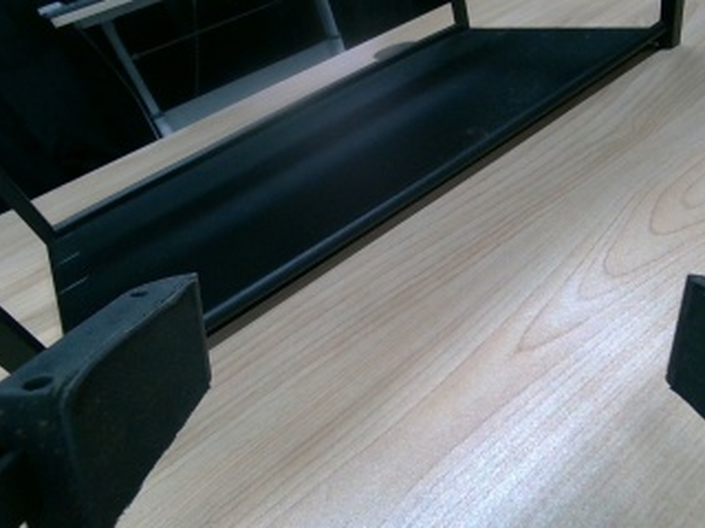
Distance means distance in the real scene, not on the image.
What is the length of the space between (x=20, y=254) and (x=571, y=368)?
312mm

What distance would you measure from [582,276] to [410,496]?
0.091 metres

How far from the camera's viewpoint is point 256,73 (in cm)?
150.4

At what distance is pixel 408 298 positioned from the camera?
172 mm

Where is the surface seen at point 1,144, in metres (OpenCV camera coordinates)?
(-0.951, -0.326, 1.365)

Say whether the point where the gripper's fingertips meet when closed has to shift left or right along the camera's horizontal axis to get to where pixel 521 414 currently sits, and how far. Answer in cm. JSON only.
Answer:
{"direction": "right", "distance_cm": 2.7}

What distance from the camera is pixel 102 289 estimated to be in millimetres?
224

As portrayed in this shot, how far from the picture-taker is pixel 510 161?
0.223 m

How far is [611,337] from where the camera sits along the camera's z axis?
13.3 centimetres

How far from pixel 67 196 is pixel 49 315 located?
0.150 metres

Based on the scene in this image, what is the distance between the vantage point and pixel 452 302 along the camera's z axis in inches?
6.43

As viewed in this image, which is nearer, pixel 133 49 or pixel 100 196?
pixel 100 196

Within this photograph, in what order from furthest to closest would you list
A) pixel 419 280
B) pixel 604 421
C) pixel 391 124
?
1. pixel 391 124
2. pixel 419 280
3. pixel 604 421

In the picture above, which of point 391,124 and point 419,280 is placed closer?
point 419,280

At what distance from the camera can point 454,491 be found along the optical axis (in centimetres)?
11.3

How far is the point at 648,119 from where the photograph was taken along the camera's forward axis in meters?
0.219

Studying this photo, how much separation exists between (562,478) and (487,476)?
17 mm

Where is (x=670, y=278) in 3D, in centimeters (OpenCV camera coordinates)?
(10.0, 0.5, 14.3)

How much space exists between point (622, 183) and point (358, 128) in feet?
0.492

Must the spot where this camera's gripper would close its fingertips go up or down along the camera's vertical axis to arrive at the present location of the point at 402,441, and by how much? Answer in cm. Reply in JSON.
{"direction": "down", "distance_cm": 4.0}

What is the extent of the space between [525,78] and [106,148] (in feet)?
4.819

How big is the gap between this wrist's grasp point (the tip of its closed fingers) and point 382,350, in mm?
49

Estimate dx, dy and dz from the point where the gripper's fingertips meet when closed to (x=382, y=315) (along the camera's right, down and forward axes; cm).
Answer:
(-0.7, 1.1, 5.6)

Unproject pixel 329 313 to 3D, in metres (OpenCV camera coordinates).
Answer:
(-0.008, 0.018, 0.178)

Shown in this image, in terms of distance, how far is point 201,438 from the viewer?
15.0 cm

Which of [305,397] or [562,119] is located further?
[562,119]

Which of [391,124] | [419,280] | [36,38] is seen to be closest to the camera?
[419,280]
